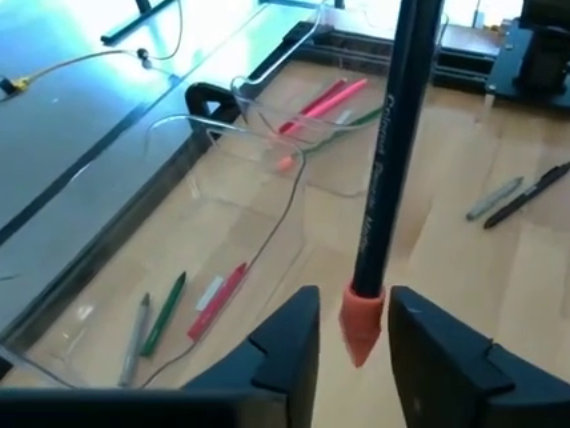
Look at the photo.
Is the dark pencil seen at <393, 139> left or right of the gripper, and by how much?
0.006 meters right
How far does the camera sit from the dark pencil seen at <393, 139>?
approximately 0.093 meters
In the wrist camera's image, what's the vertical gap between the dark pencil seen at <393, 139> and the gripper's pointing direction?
0.043 meters up
